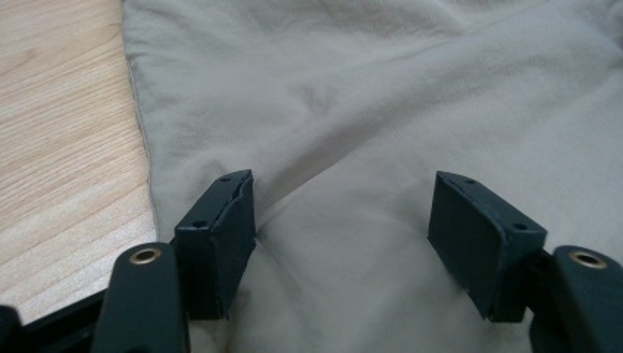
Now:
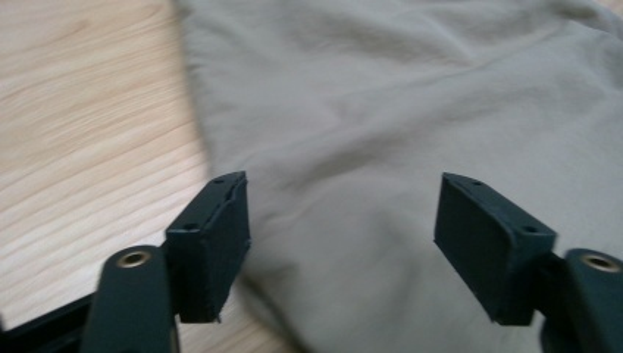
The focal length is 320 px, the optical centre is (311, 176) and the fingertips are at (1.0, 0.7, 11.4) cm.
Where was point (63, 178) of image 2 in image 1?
out of view
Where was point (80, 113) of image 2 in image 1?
[17, 174]
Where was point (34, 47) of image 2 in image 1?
out of view
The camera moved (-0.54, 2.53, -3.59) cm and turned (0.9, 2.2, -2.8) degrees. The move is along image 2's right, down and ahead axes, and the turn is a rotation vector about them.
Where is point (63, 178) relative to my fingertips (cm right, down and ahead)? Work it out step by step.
Match in image 1: out of view, so can't triangulate
Estimated depth: about 13.5 cm
Right of the camera = (x - centre x) * depth / focal length = (63 - 311) * 13.5 / 320 = -10.5 cm
Down from the camera = (y - centre y) * depth / focal length = (178 - 176) * 13.5 / 320 = 0.1 cm
From the fingertips = (right, down, depth) - fingertips = (-10.5, 0.1, 13.5) - (1.0, 0.7, 11.4) = (-11.5, -0.6, 2.1) cm
Would closing now pinch that exact spot? no
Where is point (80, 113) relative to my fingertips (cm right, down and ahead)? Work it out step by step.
Match in image 1: (17, 174)
Lens distortion: small
With the camera's turn undone = (17, 174) rotated by (-0.9, -2.2, 2.8) degrees = (-6, 164)
Disparity in x = -6 - 80 = -86 px
Pixels from centre = -6 - 311 = -317 px
Depth = (focal length * move right - pixels from centre * move ahead) / disparity = (320 * (-0.54) - (-317) * (-3.59)) / (-86) = (-172.8 - 1138.03) / (-86) = -1310.83 / (-86) = 15.2 cm
Right of the camera = (x - centre x) * depth / focal length = (80 - 311) * 15.2 / 320 = -11.0 cm
Down from the camera = (y - centre y) * depth / focal length = (113 - 176) * 15.2 / 320 = -3.0 cm
From the fingertips = (right, down, depth) - fingertips = (-11.0, -3.0, 15.2) - (1.0, 0.7, 11.4) = (-12.0, -3.7, 3.8) cm
Would closing now pinch that exact spot? no
